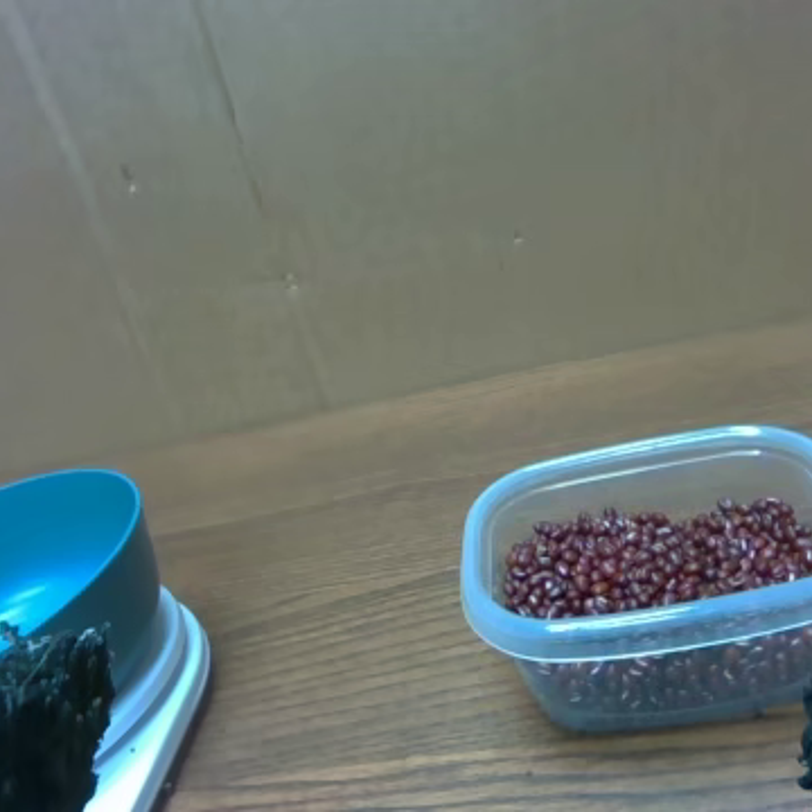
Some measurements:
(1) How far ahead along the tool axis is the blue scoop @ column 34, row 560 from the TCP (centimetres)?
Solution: about 24.8 cm
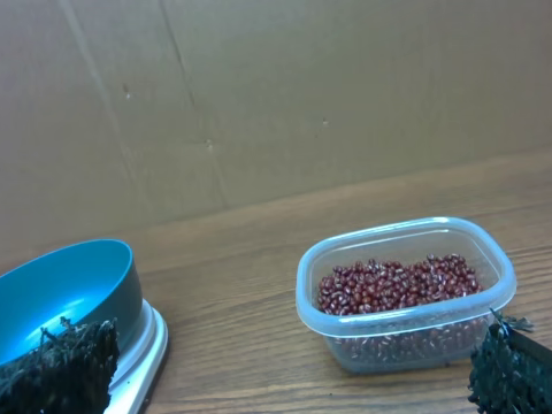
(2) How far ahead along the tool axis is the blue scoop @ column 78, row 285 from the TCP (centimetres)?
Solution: about 24.9 cm
